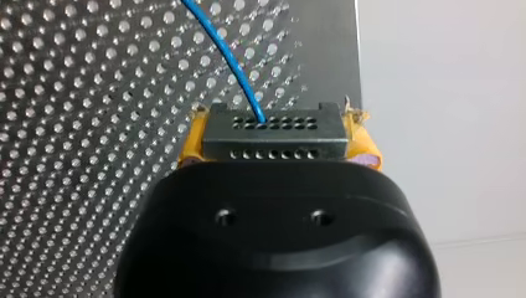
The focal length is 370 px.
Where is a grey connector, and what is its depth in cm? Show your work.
Pixel: (273, 133)
Opposite edges: (204, 132), (345, 132)
Size in pixels = 345 - 204 = 141 px
Real size ≈ 4.7 cm
Depth = focal length × real size / size in pixels = 370 × 4.7 / 141 = 12.3 cm
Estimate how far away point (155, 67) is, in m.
0.335
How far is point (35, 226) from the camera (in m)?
0.434
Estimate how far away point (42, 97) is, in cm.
35.3
